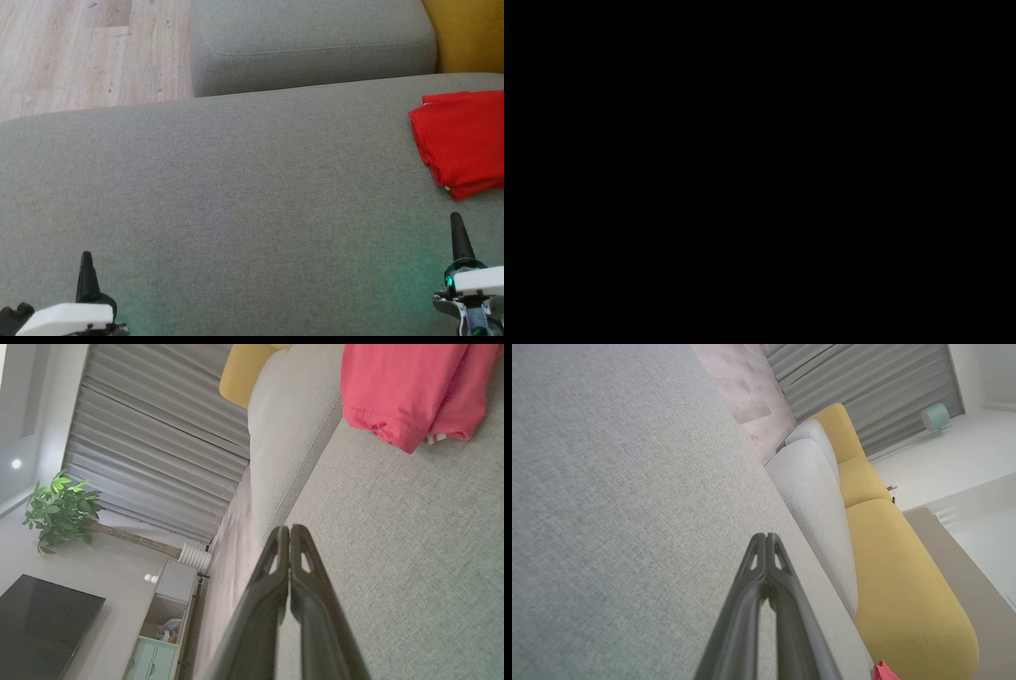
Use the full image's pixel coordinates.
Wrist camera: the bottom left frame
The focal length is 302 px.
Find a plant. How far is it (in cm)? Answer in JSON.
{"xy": [60, 511], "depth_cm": 293.7}
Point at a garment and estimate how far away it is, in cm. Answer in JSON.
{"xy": [421, 352], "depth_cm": 19.3}
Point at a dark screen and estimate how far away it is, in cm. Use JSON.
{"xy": [11, 639], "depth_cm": 204.6}
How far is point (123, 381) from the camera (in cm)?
330.8
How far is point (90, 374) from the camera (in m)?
3.243
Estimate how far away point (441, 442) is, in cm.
19.7
